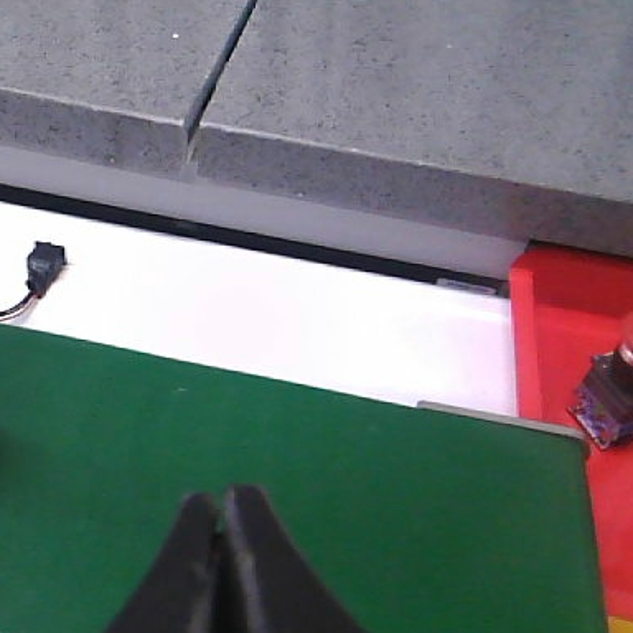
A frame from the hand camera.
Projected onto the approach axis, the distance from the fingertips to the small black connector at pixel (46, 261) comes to 40 cm.
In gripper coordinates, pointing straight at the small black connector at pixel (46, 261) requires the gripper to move down.
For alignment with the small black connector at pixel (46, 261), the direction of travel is left.
